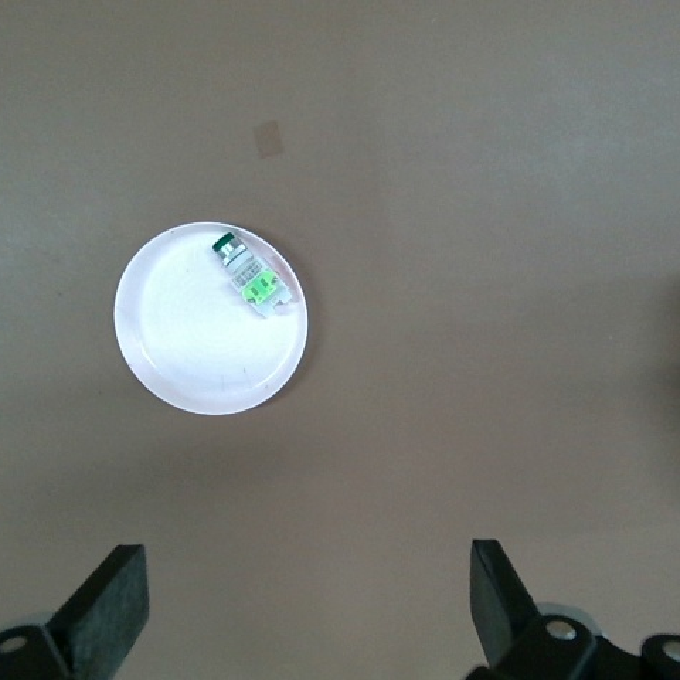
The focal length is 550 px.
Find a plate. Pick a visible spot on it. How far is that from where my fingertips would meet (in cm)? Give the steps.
Where the fingertips would meet: pixel (313, 553), depth ≈ 16.4 cm
Plate: pixel (193, 340), depth ≈ 54.2 cm
Ahead = object depth - fingertip depth = 54.2 - 16.4 = 37.8 cm
Right of the fingertips ≈ -14.2 cm
Down from the fingertips ≈ -6.7 cm
Distance = √(ahead² + right² + down²) = √(37.8² + (-14.2)² + (-6.7)²) = 40.9 cm
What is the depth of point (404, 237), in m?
0.52
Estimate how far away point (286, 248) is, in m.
0.53
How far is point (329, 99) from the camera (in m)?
0.50
